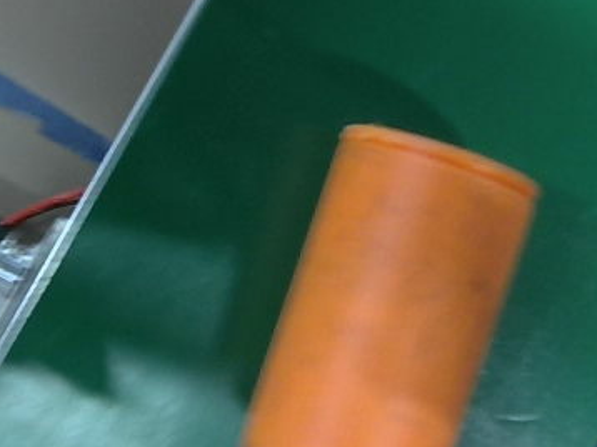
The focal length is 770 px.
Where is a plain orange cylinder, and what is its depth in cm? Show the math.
Position in the image: (421, 224)
Edges: (286, 295), (483, 361)
Size in the image = √((483 - 286)² + (361 - 295)²) = 208 px
Physical size ≈ 4.8 cm
Distance = focal length · physical size / size in the image = 770 · 4.8 / 208 = 17.8 cm
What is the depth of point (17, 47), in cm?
24.8
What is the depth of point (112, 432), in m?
0.189
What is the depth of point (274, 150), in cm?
19.0
